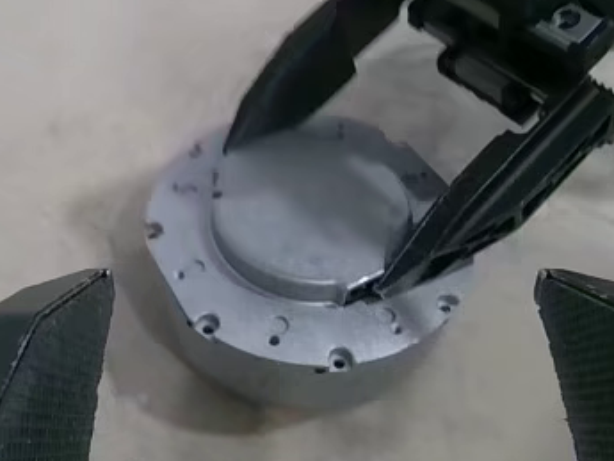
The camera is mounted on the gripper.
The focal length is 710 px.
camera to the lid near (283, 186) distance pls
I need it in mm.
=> 201 mm
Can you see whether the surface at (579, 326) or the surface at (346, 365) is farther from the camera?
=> the surface at (346, 365)
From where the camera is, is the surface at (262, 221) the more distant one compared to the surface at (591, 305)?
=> yes
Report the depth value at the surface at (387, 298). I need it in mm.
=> 181 mm
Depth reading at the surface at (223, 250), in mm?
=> 186 mm
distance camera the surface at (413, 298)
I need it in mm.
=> 183 mm
